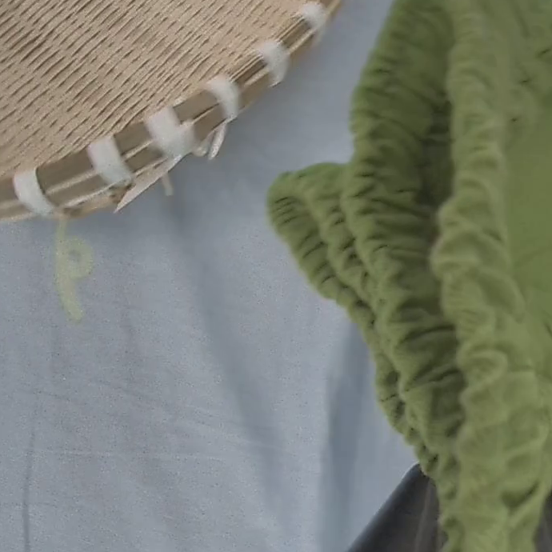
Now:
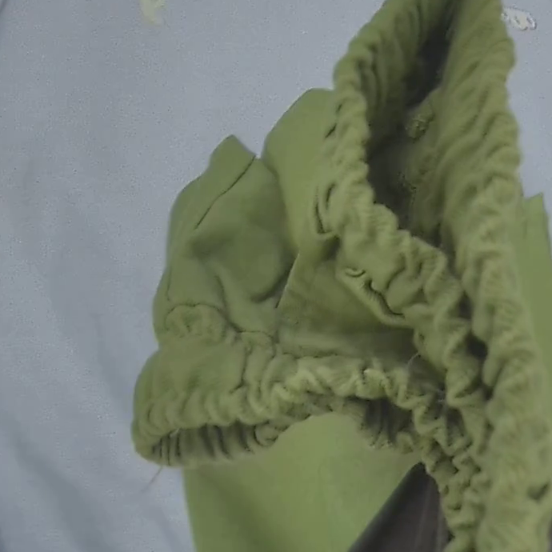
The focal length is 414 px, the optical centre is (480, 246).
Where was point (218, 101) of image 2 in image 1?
out of view
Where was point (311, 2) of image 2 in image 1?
out of view
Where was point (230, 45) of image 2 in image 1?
out of view
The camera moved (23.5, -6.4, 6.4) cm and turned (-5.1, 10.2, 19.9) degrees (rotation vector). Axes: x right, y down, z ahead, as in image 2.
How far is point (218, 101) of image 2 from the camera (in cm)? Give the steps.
In image 1: out of view, so can't triangulate
Depth by eye: about 26.7 cm
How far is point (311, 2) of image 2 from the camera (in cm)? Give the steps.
In image 1: out of view, so can't triangulate
Depth by eye: about 32.7 cm
